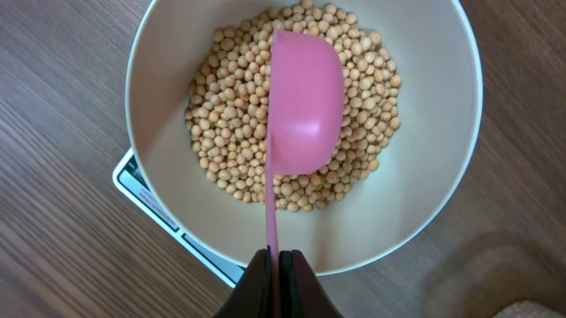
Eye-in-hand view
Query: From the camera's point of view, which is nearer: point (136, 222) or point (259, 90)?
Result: point (259, 90)
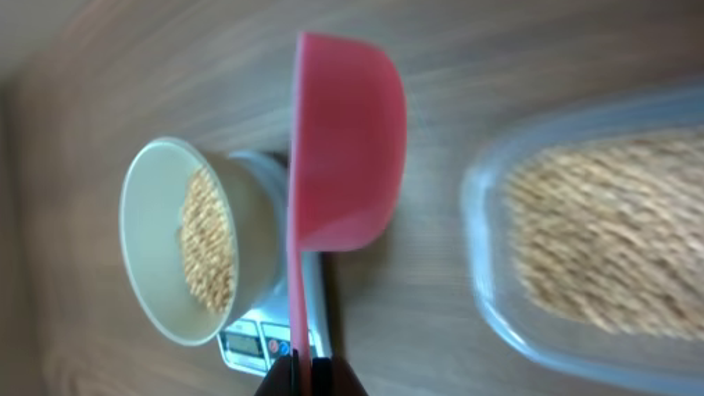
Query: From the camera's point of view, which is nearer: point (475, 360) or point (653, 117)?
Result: point (653, 117)
